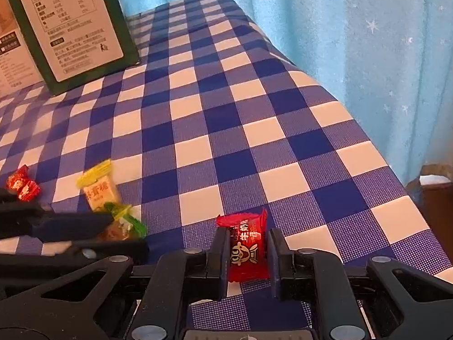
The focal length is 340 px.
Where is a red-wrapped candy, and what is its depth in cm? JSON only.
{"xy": [247, 229], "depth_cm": 14.3}
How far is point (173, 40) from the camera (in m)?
0.43
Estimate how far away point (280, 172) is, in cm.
23.0
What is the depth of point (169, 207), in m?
0.22
